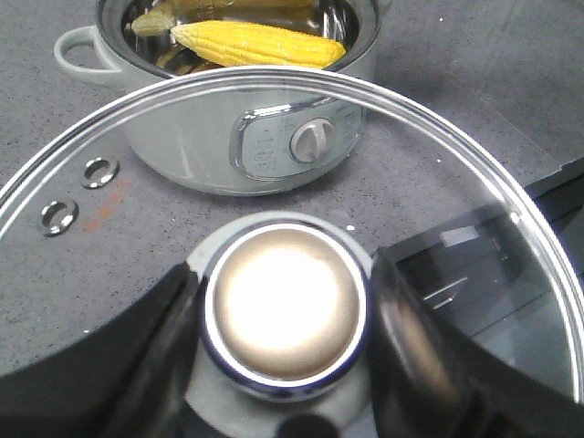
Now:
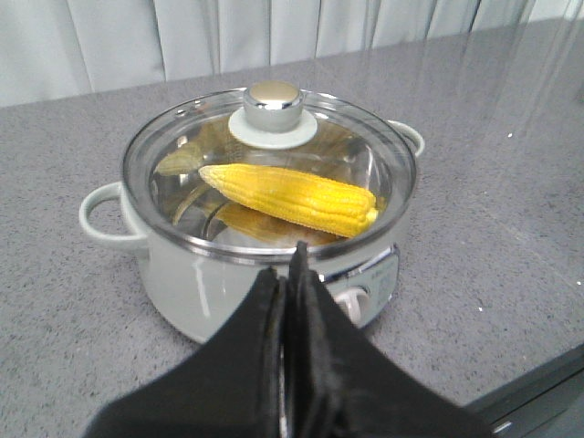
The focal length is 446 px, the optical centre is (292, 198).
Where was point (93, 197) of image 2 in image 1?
[68, 38]
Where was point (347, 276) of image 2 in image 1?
[312, 106]
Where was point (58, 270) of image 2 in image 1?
[40, 131]
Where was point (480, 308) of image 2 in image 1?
[438, 160]
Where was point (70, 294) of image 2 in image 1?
hidden
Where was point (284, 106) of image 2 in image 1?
out of view
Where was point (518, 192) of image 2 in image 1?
[486, 60]
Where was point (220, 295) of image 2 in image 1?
[196, 129]
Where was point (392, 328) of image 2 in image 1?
[359, 176]
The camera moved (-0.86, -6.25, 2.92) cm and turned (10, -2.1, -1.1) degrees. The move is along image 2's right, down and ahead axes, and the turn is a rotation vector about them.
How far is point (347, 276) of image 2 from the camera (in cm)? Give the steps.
Same point in image 1: (312, 106)
Lens distortion: small
With the camera's turn undone = (312, 106) rotated by (-10, 2.1, 1.1) degrees = (329, 186)
Shift in y = 186 - 276 = -90 px
Pixels from centre = 186 - 198 = -12 px
Depth = (focal length * move down - pixels from centre * move ahead) / shift = (446 * (-6.25) - (-12) * 2.92) / (-90) = (-2787.5 - (-35.04)) / (-90) = -2752.46 / (-90) = 30.6 cm
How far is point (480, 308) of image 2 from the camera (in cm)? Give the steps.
Same point in image 1: (438, 160)
Lens distortion: small
With the camera's turn undone = (438, 160) rotated by (-10, 2.1, 1.1) degrees = (456, 241)
Shift in y = 241 - 308 = -67 px
Pixels from centre = 241 - 198 = 43 px
Depth = (focal length * move down - pixels from centre * move ahead) / shift = (446 * (-6.25) - 43 * 2.92) / (-67) = (-2787.5 - 125.56) / (-67) = -2913.06 / (-67) = 43.5 cm
